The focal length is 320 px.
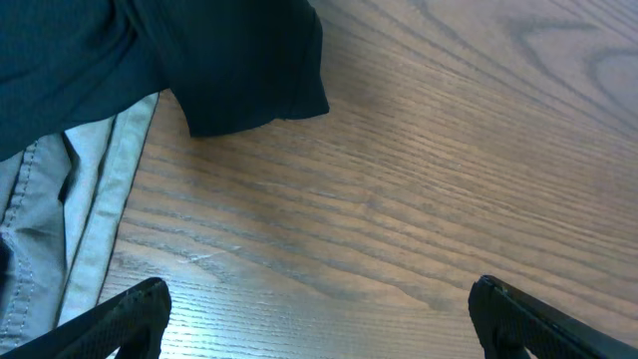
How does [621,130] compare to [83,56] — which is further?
[621,130]

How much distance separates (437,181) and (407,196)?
30 millimetres

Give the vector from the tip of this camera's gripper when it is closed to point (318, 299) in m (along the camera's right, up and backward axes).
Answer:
(-0.002, -0.051, -0.134)

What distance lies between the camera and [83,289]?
18.4 cm

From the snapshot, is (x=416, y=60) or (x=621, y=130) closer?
(x=416, y=60)

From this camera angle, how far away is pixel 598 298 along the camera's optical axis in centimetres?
30.3

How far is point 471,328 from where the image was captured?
0.864ft

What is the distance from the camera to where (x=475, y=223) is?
268mm

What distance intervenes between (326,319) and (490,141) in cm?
19.9

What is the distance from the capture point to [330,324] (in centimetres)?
23.1

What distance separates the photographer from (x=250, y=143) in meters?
0.220

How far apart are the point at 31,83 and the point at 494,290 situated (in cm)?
20.9

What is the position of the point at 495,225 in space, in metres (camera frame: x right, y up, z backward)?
(0.148, -0.039, -0.274)

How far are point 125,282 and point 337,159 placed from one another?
158 mm

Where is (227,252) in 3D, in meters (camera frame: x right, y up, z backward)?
(-0.062, -0.048, -0.213)

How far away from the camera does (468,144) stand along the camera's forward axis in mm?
269

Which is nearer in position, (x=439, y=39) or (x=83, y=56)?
(x=83, y=56)

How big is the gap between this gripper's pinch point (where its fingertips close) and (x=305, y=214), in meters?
0.134

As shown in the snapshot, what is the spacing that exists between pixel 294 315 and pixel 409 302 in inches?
3.53

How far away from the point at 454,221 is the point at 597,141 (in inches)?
7.16

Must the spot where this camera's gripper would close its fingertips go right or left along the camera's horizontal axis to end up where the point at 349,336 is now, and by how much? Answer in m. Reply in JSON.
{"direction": "right", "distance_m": 0.021}

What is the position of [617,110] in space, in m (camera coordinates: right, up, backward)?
(0.294, 0.070, -0.319)

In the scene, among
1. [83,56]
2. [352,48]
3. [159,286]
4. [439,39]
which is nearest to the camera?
[159,286]

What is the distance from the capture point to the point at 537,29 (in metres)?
0.294

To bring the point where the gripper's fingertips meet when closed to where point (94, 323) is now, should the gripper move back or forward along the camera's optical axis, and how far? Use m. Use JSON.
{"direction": "back", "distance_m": 0.030}

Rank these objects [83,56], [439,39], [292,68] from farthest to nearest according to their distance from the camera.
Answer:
[439,39] → [292,68] → [83,56]

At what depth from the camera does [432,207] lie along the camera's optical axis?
257 millimetres
